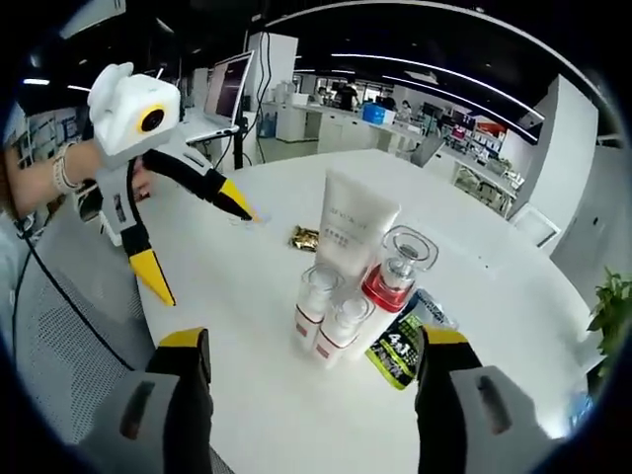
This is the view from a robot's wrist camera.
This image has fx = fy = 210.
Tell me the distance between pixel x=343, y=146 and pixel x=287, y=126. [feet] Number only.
3.9
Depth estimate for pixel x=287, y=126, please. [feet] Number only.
10.7
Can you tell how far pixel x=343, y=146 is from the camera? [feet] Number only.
9.0
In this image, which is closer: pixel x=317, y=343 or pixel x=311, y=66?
pixel x=317, y=343
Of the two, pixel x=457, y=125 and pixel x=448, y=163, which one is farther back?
pixel x=457, y=125
